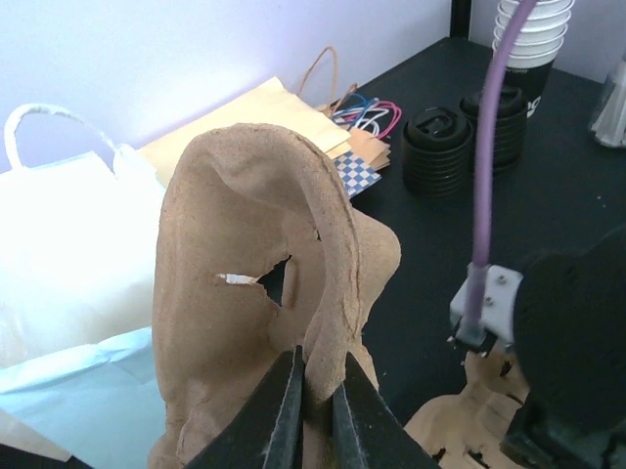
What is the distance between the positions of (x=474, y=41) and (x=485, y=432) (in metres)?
0.795

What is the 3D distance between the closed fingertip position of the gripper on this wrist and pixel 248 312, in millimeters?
62

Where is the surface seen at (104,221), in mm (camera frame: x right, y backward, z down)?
(-192, -348, -14)

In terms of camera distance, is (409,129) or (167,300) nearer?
(167,300)

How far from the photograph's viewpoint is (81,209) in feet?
1.095

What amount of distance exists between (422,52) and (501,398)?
69.7 cm

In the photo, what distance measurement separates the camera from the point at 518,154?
0.531 m

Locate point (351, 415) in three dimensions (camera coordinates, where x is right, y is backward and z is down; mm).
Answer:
(6, -61, 28)

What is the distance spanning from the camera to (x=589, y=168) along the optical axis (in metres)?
0.507

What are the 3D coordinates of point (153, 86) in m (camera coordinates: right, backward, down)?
(-0.237, -0.558, -0.221)

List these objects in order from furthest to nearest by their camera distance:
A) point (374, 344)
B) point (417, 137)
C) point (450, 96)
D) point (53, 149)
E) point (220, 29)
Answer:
point (450, 96) → point (220, 29) → point (53, 149) → point (417, 137) → point (374, 344)

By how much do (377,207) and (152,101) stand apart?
369mm

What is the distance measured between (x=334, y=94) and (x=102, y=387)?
0.674m

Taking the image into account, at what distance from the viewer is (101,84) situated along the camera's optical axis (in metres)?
0.519

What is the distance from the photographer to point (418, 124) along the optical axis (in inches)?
19.23

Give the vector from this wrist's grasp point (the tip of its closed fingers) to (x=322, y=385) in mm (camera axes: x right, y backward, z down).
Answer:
(1, 14, -2)

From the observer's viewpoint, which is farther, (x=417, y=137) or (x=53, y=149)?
(x=53, y=149)

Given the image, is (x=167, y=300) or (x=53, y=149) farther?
(x=53, y=149)

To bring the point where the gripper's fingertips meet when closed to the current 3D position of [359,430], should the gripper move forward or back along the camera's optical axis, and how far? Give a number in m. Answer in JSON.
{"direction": "back", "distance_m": 0.039}

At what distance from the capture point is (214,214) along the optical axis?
13.1 cm

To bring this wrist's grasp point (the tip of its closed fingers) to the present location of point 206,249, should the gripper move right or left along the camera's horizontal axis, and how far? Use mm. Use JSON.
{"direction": "left", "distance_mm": 39}

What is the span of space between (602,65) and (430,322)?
545 mm

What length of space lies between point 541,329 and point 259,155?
0.113 meters

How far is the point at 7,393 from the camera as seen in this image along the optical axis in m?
0.177

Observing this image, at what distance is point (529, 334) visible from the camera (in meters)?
0.138

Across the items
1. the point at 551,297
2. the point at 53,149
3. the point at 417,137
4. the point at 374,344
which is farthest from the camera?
the point at 53,149

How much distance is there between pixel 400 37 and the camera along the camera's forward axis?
0.762 m
